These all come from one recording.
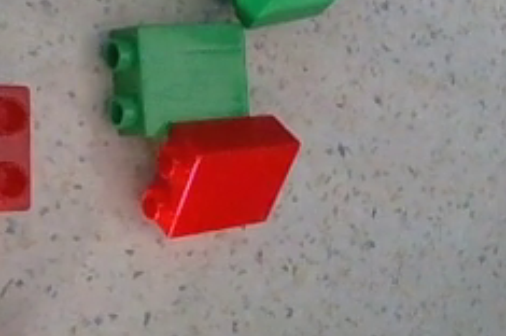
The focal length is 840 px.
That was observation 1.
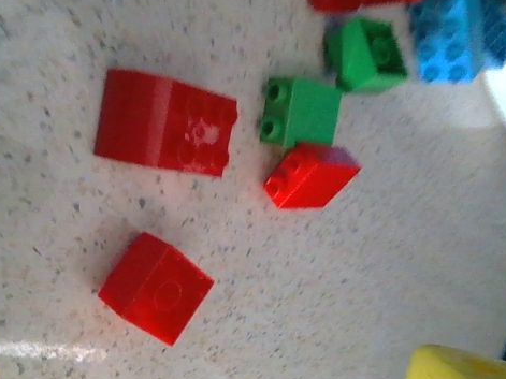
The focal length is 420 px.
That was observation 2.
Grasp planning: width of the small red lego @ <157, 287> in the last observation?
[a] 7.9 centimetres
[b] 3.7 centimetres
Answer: b
